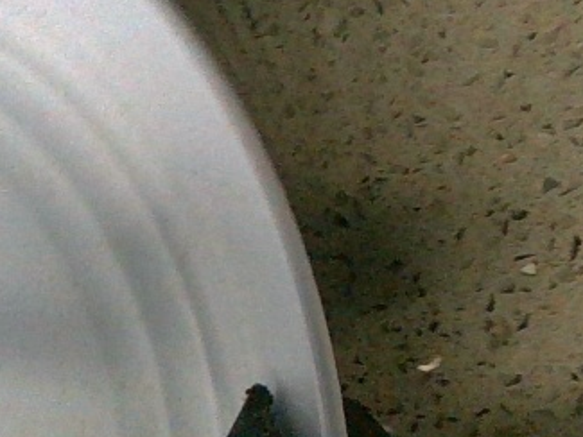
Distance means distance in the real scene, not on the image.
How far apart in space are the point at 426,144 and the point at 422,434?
46 mm

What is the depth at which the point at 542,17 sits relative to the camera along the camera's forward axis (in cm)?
11.8

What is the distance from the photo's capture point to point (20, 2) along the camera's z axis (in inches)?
4.36

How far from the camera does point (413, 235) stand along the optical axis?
0.377ft

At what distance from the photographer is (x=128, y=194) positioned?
10.9 cm

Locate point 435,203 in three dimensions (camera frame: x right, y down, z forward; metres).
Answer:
(0.022, -0.002, 0.116)

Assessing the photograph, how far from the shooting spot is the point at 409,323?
11.3 centimetres

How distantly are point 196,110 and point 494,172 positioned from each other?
0.05 m

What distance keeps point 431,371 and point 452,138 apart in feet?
0.12

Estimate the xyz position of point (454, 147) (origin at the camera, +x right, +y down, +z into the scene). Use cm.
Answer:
(2.6, -1.1, 11.7)

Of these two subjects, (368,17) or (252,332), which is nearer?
(252,332)

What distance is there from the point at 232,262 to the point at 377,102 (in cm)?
3.8

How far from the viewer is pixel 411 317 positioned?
0.11 meters

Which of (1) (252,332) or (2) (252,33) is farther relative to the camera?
(2) (252,33)

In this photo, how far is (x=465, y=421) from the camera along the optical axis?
0.362 ft

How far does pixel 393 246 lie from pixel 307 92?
29 mm

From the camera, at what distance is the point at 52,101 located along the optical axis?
0.11 meters

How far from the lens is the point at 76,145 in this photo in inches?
4.41

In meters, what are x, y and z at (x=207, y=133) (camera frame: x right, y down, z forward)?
(-0.012, -0.012, 0.098)

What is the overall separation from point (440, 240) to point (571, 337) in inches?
0.95
